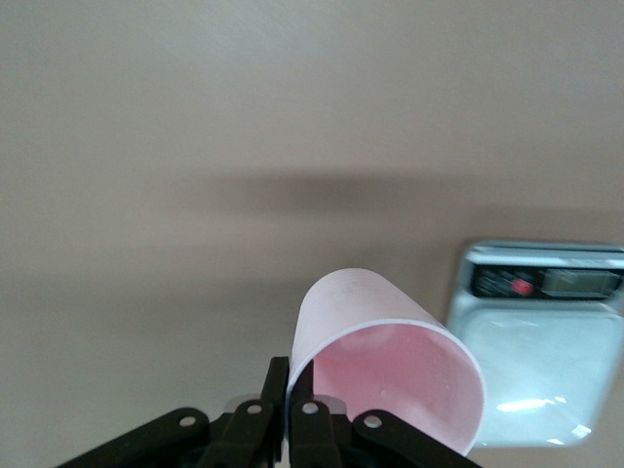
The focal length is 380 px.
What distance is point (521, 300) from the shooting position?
1.012 feet

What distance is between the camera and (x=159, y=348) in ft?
1.10

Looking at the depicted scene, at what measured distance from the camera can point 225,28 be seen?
0.25 meters

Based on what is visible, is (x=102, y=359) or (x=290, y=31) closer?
(x=290, y=31)

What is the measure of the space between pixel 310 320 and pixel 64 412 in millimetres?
330

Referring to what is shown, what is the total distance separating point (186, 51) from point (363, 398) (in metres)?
0.24

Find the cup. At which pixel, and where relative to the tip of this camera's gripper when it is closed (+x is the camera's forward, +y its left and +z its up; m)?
[390,367], offset (0.041, -0.051, -0.008)

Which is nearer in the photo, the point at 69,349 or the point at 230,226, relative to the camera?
the point at 230,226

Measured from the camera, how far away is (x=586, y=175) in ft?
0.98

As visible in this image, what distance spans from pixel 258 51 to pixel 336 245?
0.15 m

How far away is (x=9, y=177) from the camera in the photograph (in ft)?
0.91

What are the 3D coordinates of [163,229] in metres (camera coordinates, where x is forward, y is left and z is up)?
(0.298, 0.120, 0.007)

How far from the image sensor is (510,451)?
39.9 centimetres

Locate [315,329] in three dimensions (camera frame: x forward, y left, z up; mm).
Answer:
(153, 0, -37)

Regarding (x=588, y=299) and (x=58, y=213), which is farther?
(x=588, y=299)

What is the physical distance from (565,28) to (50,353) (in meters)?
0.48

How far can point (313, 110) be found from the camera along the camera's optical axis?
0.27m

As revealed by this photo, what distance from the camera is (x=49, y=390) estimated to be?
0.35 meters
